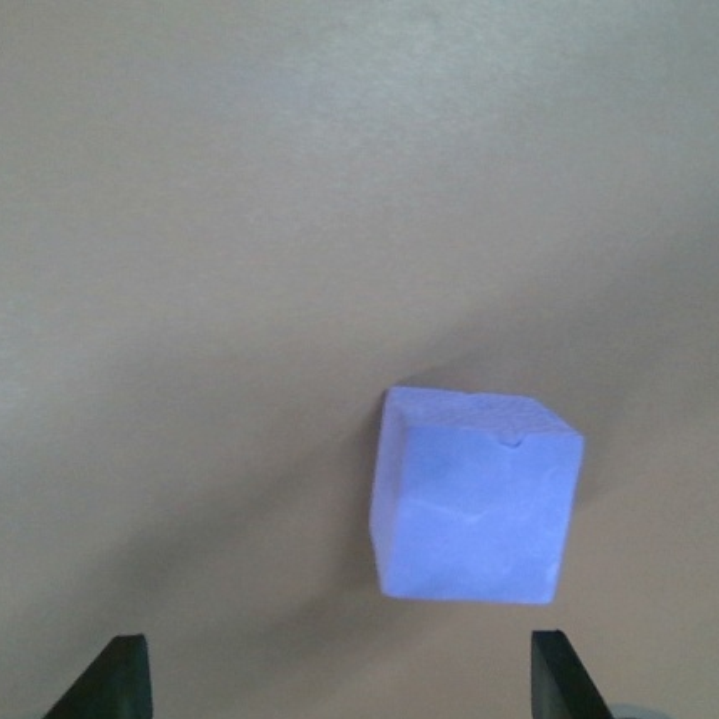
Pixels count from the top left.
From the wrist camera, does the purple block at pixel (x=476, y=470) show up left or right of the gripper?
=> Right.
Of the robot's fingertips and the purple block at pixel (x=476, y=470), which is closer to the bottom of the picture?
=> The robot's fingertips.
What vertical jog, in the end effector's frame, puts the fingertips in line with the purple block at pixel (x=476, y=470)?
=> 33 millimeters up.
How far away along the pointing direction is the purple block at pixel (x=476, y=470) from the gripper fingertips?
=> 49 millimeters.
